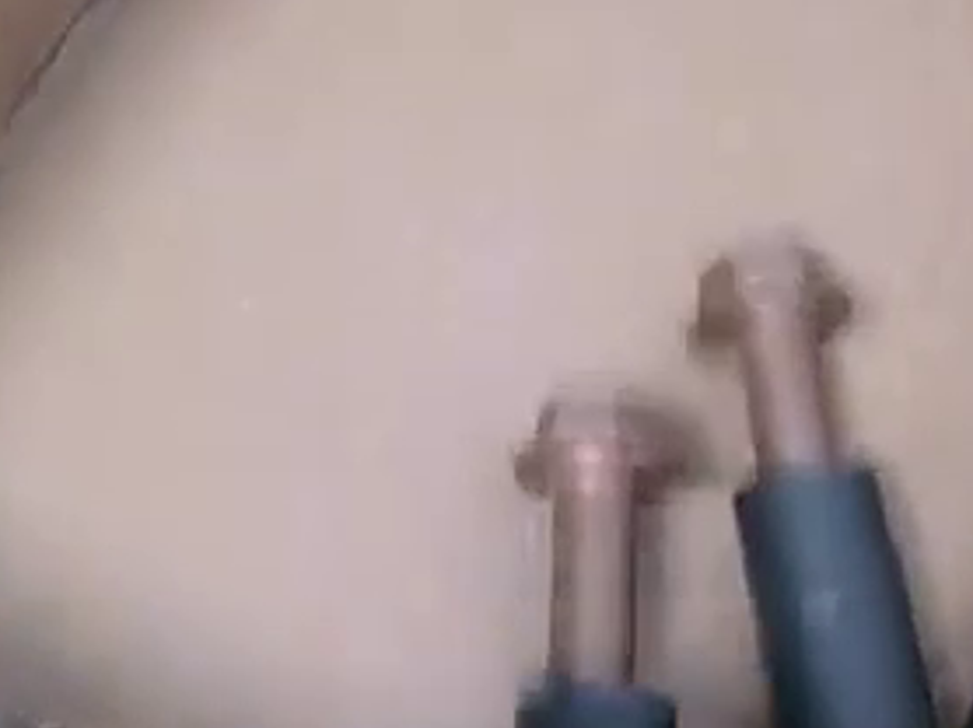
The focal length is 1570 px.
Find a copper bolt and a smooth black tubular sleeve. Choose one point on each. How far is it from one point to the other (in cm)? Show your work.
Copper bolt: pixel (603, 453), depth ≈ 19.0 cm
Smooth black tubular sleeve: pixel (834, 621), depth ≈ 17.8 cm
Difference in the image plane ≈ 3.2 cm
Depth difference = 19.0 - 17.8 = 1.2 cm
Distance = √(difference in the image plane² + depth difference²) = √(3.2² + 1.2²) = 3.4 cm
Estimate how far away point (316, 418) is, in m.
0.20
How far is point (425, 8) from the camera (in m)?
0.22
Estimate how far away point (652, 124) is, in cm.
21.5
